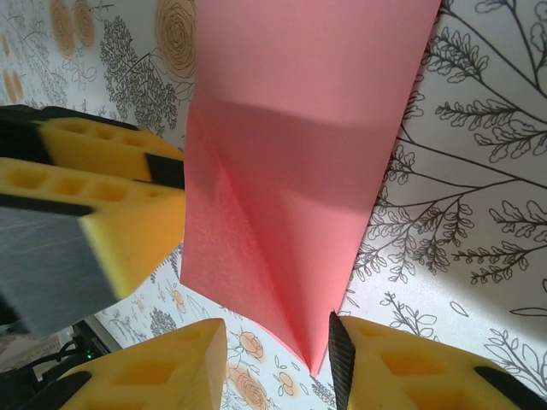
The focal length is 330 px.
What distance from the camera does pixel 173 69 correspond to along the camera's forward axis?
16.1cm

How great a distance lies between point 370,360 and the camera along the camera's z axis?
0.065 meters

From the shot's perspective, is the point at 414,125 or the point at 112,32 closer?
the point at 414,125

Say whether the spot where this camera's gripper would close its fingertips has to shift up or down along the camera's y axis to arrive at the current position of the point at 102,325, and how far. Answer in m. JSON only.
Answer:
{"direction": "down", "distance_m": 0.119}

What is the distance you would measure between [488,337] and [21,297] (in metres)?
0.141

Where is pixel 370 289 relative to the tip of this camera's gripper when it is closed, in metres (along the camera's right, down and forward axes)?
(0.033, -0.005, 0.026)

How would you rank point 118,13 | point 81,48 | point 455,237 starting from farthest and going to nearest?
1. point 81,48
2. point 118,13
3. point 455,237

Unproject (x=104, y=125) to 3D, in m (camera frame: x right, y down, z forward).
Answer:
(-0.074, -0.034, 0.144)

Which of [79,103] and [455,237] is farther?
[79,103]

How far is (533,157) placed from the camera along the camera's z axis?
0.077 meters

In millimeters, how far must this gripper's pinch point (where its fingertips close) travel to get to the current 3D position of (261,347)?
95

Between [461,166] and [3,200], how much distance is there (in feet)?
0.404

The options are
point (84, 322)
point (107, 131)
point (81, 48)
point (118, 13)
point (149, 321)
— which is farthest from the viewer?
point (84, 322)

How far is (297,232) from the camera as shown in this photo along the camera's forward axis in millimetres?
133

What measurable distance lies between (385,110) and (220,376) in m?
0.086

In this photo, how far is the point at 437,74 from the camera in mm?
85

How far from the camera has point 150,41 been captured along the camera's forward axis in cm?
16.7

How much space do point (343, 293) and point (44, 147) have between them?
0.424ft

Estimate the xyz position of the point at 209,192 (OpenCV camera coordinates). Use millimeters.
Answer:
(-29, -5, 146)

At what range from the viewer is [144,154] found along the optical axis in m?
0.136

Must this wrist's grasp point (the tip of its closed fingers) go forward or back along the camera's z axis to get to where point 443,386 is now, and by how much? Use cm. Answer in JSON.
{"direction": "back", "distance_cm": 3.6}

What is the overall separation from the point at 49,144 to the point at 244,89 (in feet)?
0.260

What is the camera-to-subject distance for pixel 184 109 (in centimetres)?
16.4

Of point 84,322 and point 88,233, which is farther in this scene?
point 84,322

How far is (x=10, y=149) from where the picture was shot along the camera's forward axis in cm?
12.8

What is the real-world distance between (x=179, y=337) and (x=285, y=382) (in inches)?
4.60

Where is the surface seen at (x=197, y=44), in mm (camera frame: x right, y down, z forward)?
(-34, -69, 144)
